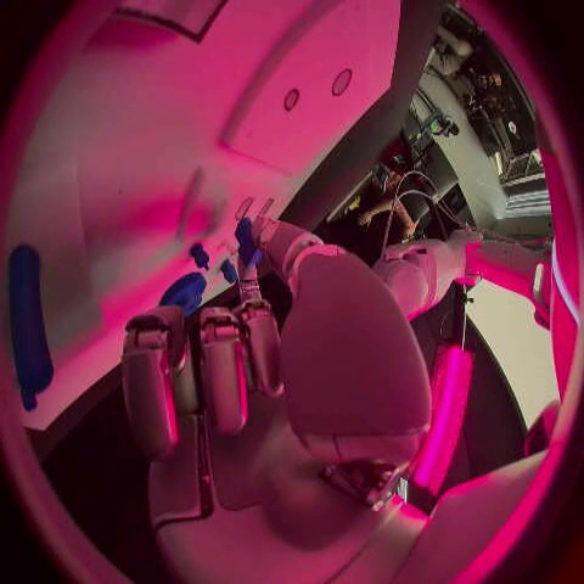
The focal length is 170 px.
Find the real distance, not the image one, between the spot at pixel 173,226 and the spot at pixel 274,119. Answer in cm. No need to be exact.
~9 centimeters.

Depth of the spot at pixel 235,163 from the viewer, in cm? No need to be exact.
~9 centimeters.

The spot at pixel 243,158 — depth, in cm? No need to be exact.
~10 centimeters.

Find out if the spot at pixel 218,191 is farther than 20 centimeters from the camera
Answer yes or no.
No.

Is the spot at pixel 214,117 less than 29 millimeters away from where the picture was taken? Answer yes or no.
No.

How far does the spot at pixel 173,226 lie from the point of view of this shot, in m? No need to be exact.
~0.09 meters.

